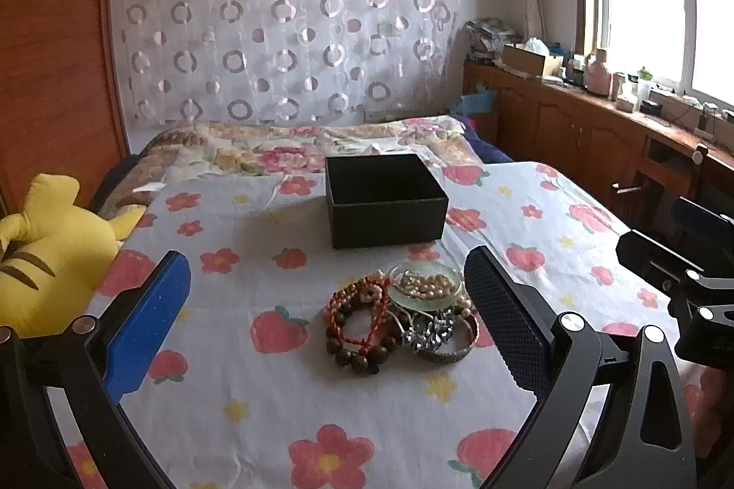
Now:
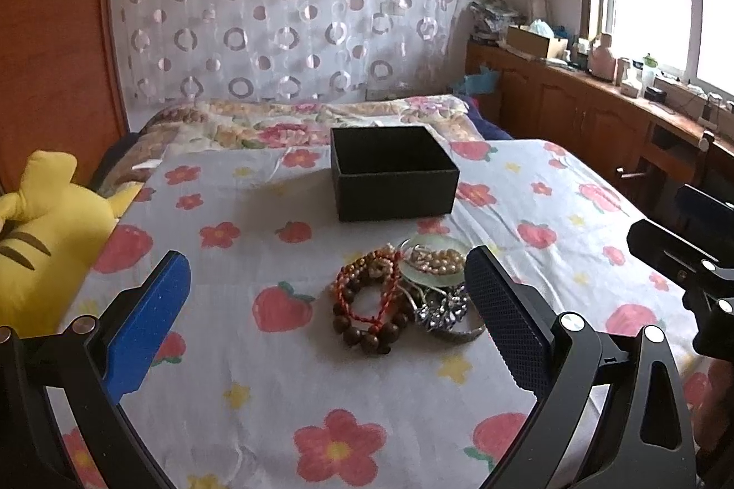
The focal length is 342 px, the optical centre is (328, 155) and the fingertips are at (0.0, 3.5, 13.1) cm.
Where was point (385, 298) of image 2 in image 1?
[375, 322]
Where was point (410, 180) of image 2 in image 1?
[400, 209]
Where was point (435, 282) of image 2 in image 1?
[422, 307]
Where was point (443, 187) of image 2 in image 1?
[432, 215]
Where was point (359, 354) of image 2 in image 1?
[350, 374]
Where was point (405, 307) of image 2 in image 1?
[393, 330]
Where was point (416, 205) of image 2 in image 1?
[407, 232]
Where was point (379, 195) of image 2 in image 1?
[370, 224]
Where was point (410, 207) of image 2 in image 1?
[401, 234]
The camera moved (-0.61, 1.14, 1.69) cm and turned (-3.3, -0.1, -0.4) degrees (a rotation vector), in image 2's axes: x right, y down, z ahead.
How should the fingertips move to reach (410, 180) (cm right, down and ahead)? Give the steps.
In image 1: (400, 209)
Lens distortion: small
With the camera's turn undone = (400, 209) rotated by (3.3, 0.1, 0.4) degrees = (400, 189)
Parallax in x = 400 - 410 = -10 px
Pixels from centre = 400 - 328 = 72 px
Depth = (focal length · move right - pixels from centre · move ahead) / parallax = (342 · (-0.61) - 72 · 1.69) / (-10) = (-208.62 - 121.68) / (-10) = -330.3 / (-10) = 33.0 cm
Right of the camera ≈ 8.1 cm
Down from the camera ≈ 2.5 cm
Offset = (right, down, depth) - fingertips = (8.1, 2.5, 33.0) - (0.0, 3.5, 13.1) = (8.1, -1.0, 19.9) cm
Between the fingers? no
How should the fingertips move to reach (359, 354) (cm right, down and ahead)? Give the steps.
In image 1: (350, 374)
Lens distortion: large, but it has little effect on this depth
With the camera's turn undone = (350, 374) rotated by (3.3, 0.1, 0.4) degrees = (348, 347)
Parallax in x = 348 - 359 = -11 px
Pixels from centre = 348 - 328 = 20 px
Depth = (focal length · move right - pixels from centre · move ahead) / parallax = (342 · (-0.61) - 20 · 1.69) / (-11) = (-208.62 - 33.8) / (-11) = -242.42 / (-11) = 22.0 cm
Right of the camera ≈ 2.3 cm
Down from the camera ≈ 14.6 cm
Offset = (right, down, depth) - fingertips = (2.3, 14.6, 22.0) - (0.0, 3.5, 13.1) = (2.3, 11.1, 8.9) cm
Between the fingers? no
